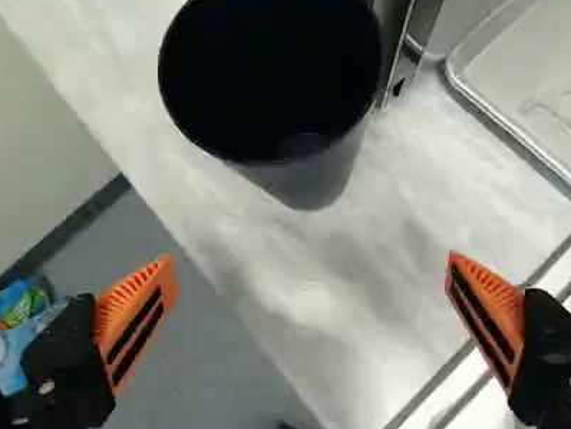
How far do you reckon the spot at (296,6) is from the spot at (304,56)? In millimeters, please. 37
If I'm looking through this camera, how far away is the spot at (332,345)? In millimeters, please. 273
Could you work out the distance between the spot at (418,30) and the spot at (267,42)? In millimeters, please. 90
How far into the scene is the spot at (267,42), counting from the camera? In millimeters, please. 172
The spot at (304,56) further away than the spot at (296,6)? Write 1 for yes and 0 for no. 1
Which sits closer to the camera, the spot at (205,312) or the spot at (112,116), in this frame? spot at (112,116)
